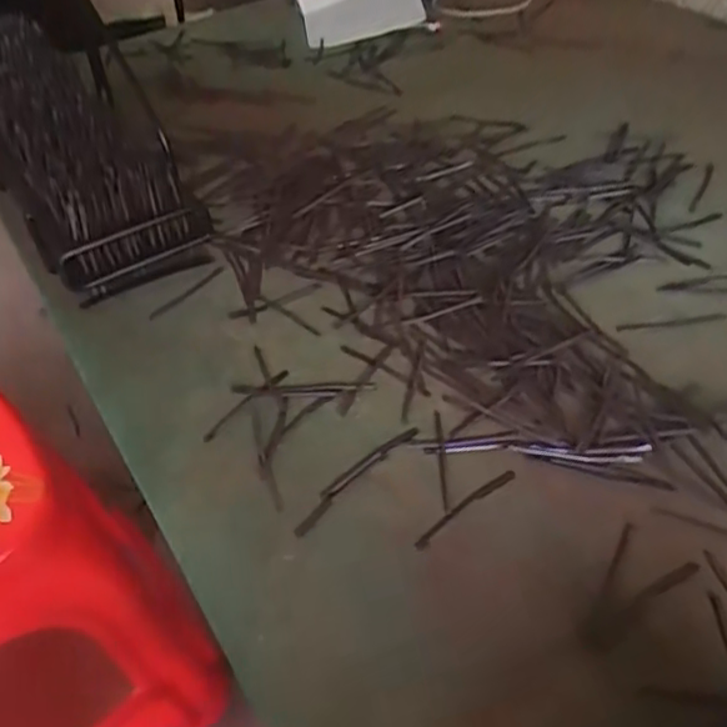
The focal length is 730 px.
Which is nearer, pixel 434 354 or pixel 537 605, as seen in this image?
pixel 537 605

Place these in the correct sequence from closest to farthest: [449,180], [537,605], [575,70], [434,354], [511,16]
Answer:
[537,605] < [434,354] < [449,180] < [575,70] < [511,16]

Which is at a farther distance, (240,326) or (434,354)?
(240,326)

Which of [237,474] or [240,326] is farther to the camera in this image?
[240,326]

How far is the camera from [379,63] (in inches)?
38.02

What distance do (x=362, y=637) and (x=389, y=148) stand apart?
1.844 feet

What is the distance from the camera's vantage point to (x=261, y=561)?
51.6 cm

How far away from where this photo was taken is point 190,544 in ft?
1.731

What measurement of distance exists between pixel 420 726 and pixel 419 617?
0.069 m

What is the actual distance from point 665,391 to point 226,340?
406mm

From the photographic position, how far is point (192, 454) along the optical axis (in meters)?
0.598

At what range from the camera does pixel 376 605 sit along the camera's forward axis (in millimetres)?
490

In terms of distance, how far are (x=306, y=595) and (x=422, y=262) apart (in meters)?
0.349

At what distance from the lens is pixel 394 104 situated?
3.128 ft

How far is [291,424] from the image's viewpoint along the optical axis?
59.9 cm

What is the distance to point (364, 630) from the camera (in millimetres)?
480

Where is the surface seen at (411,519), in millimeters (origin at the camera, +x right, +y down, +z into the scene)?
(35, 113, 529)

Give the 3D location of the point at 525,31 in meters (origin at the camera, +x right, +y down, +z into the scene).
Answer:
(0.241, -0.495, 1.082)

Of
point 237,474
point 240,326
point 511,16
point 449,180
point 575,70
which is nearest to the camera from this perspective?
point 237,474

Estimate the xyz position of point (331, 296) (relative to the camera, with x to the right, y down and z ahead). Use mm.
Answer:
(-32, -67, 727)

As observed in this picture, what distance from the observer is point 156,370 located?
718mm

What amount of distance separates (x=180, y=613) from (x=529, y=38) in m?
0.990

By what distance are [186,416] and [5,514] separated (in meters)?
0.262
